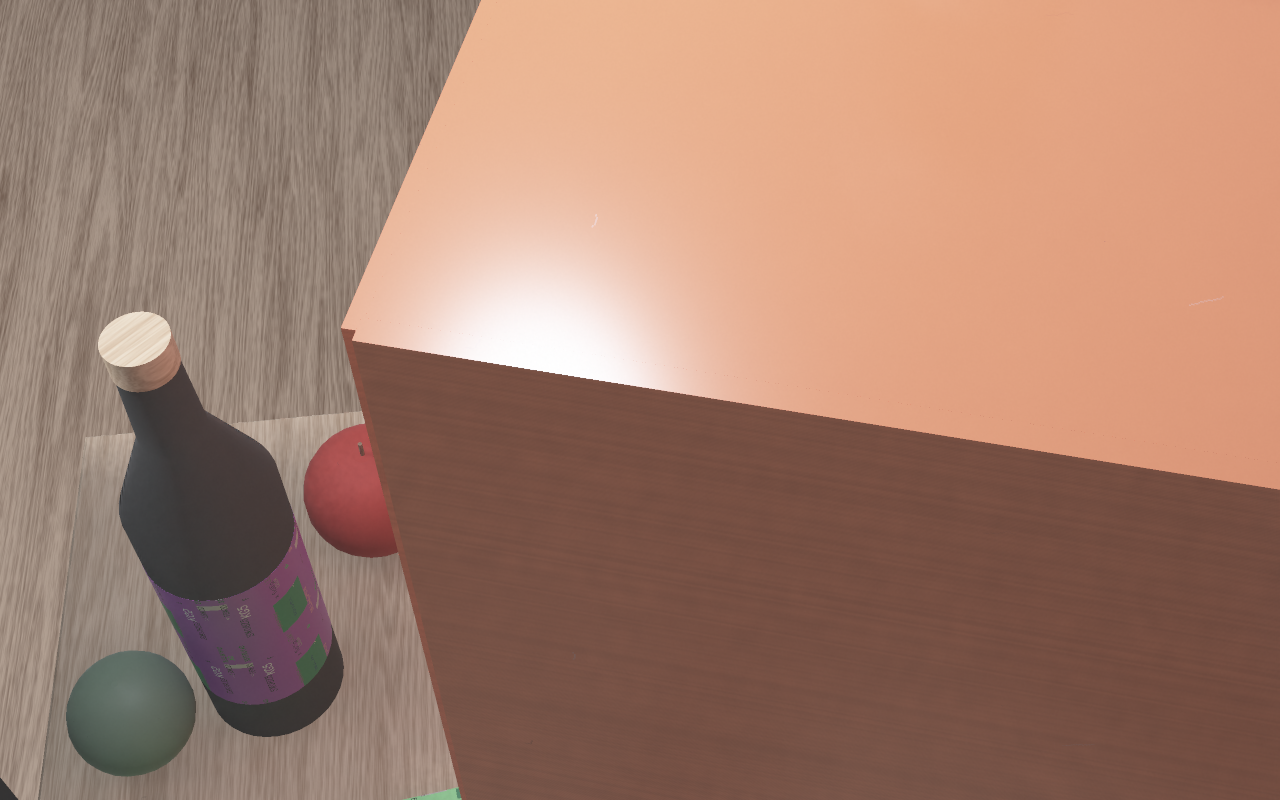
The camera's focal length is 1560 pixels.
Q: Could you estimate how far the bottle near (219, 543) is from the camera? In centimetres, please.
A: 71.8
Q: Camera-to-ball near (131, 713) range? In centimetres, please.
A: 80.8
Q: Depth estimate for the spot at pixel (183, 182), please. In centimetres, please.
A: 228.8
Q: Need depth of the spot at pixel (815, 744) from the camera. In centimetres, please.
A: 41.7
